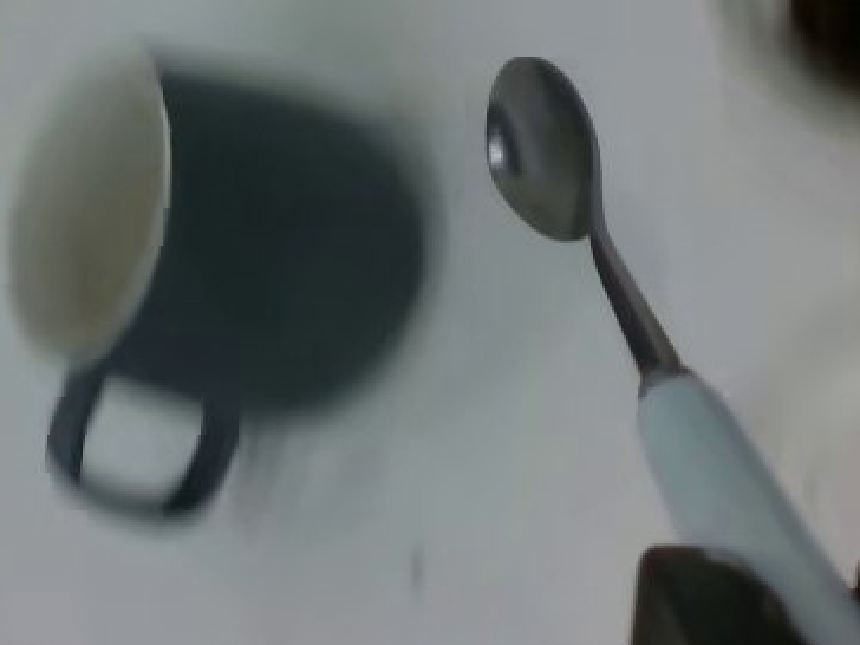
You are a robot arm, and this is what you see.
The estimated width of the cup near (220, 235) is 4 inches.
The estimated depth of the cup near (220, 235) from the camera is 14 inches.
